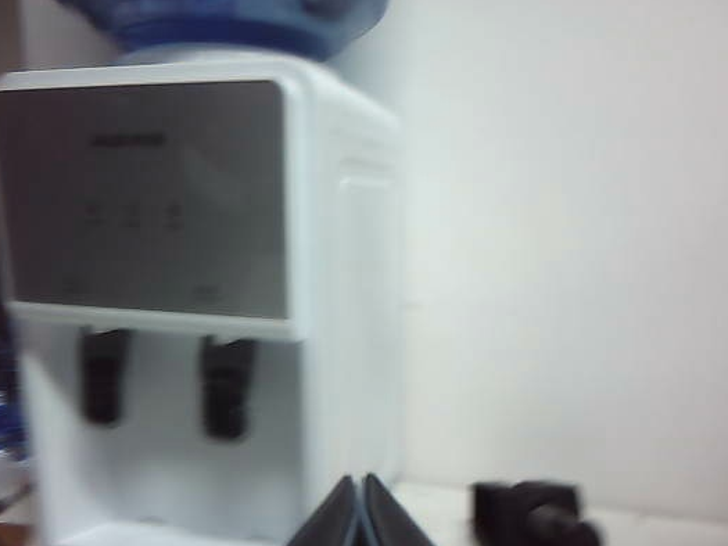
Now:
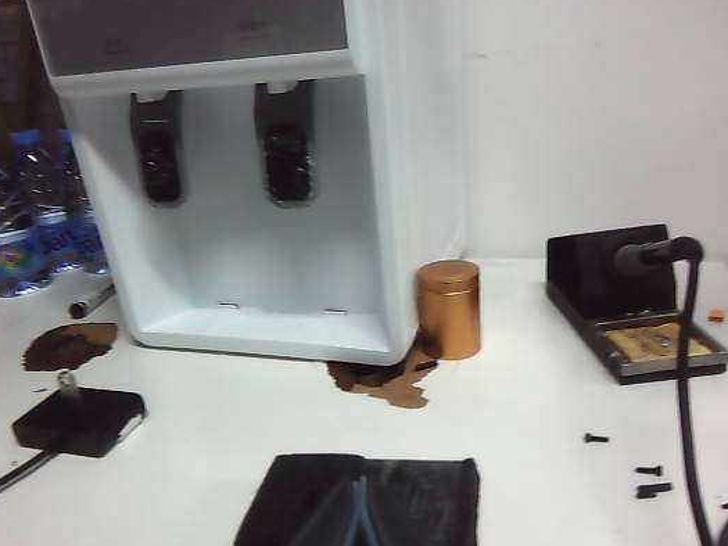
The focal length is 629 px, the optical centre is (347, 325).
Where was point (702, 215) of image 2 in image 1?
[619, 468]
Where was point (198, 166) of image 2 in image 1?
[140, 389]
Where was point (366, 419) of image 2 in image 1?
out of view
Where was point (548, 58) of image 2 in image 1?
[477, 310]
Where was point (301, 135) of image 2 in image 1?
[240, 381]
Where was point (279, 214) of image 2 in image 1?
[211, 446]
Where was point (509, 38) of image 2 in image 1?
[444, 288]
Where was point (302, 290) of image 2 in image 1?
[227, 517]
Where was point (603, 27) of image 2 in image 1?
[525, 290]
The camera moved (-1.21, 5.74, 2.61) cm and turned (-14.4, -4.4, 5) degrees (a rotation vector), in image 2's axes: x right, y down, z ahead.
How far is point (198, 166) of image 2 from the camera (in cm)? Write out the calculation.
Match in image 1: (140, 389)
Lens distortion: small
Corrected for the turn = (140, 389) rotated by (14.4, 4.4, -5) degrees = (191, 246)
Parallax in y = 246 - 166 = 80 px
Pixels from centre = 246 - 325 = -79 px
Depth = (focal length * move down - pixels from centre * move ahead) / parallax = (629 * 5.74 - (-79) * 2.61) / 80 = (3610.46 - (-206.19)) / 80 = 3816.65 / 80 = 47.7 cm
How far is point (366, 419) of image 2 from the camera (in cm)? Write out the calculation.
Match in image 1: out of view, so can't triangulate
Depth: about 41.7 cm
